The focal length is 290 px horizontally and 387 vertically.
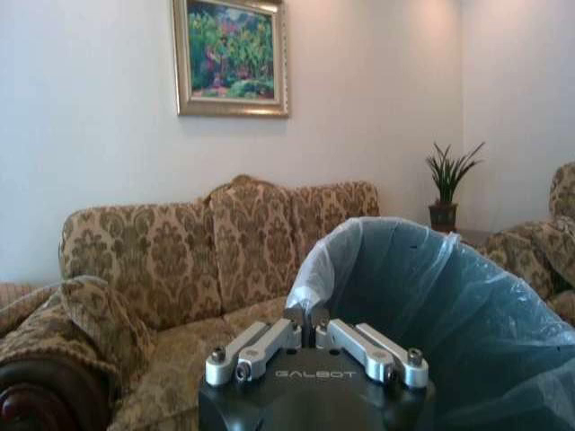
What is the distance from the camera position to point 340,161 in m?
2.50

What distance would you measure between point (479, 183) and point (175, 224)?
122.17 inches

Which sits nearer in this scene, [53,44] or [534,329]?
[534,329]

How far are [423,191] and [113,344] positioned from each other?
280.6 cm

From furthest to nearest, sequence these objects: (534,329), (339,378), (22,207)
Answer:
(22,207) > (534,329) > (339,378)

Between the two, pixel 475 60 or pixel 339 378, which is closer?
pixel 339 378

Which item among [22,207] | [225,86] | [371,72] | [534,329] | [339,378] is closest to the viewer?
[339,378]

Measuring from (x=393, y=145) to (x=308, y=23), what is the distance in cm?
114.0

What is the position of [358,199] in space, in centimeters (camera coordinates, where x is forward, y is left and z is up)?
(220.2, -51.6, 9.5)

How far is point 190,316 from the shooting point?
1.61 meters

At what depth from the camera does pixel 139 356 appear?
1.19 meters

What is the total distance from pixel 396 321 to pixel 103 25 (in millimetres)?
2084

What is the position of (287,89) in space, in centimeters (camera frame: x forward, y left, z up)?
(224.6, 2.0, 73.4)

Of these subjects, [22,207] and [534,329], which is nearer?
[534,329]

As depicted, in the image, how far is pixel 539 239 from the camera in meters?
1.59

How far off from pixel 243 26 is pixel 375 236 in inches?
82.83

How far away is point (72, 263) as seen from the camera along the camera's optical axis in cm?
140.8

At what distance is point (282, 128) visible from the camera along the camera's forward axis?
2258mm

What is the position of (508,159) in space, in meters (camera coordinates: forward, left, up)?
(2.864, -2.167, 0.423)

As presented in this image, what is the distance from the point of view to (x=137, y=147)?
1807 millimetres

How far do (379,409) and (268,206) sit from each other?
1807 millimetres

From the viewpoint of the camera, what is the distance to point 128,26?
5.807 feet

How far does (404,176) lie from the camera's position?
284.0 centimetres
